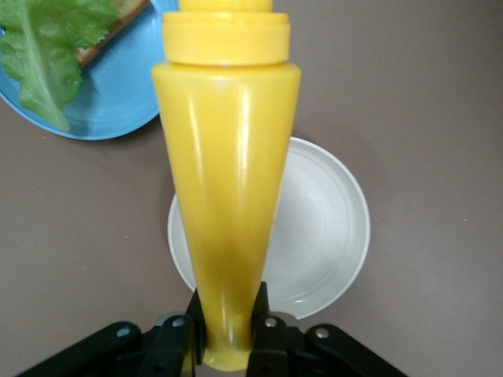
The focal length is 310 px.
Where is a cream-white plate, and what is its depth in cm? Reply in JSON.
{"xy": [320, 239], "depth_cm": 31.9}
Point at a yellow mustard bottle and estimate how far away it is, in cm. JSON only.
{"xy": [225, 86], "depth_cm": 7.3}
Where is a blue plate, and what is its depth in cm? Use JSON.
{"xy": [115, 102], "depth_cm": 29.3}
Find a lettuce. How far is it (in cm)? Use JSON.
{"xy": [45, 31], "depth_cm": 24.1}
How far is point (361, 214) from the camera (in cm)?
29.6
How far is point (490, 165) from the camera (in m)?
0.308
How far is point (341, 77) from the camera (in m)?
0.292
